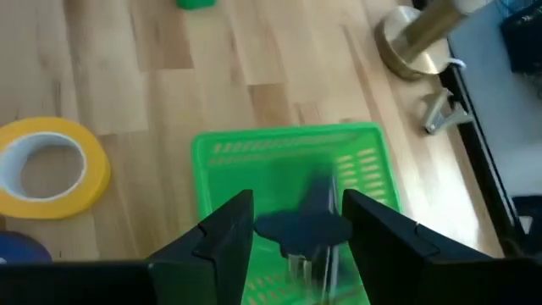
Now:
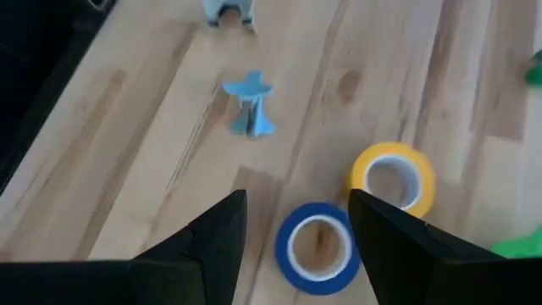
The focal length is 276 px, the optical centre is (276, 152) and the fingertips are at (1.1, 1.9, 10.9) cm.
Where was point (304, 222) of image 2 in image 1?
out of view
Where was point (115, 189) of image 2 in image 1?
out of view
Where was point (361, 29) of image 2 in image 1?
out of view
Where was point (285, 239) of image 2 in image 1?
out of view
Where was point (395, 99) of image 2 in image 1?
[33, 60]
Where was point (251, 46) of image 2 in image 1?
out of view
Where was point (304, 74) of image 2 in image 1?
out of view
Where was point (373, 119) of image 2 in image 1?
[12, 97]
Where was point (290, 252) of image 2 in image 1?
out of view
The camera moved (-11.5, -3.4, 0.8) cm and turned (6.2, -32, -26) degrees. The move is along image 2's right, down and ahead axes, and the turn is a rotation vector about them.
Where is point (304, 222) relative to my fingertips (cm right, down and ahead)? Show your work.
Same point in image 1: out of view, so can't triangulate
Depth by eye ≈ 19.7 cm
Right of the camera = (x − centre x) × depth / focal length = (304 − 276) × 19.7 / 276 = 2.0 cm
Down from the camera = (y − centre y) × depth / focal length = (222 − 152) × 19.7 / 276 = 5.0 cm
From the fingertips = (right, down, depth) − fingertips = (2.0, 5.0, 19.7) − (1.1, 1.9, 10.9) = (0.9, 3.1, 8.8) cm
If I closed now, would that point be between the fingertips? no
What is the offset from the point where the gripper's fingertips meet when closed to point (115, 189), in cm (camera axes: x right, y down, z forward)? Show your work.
Same point in image 1: out of view, so can't triangulate
Depth by eye ≈ 23.2 cm
Right of the camera ≈ -13.7 cm
Down from the camera ≈ 3.1 cm
From the fingertips = (right, down, depth) − fingertips = (-13.7, 3.1, 23.2) − (1.1, 1.9, 10.9) = (-14.8, 1.2, 12.3) cm
If I closed now, would that point be between the fingertips? no
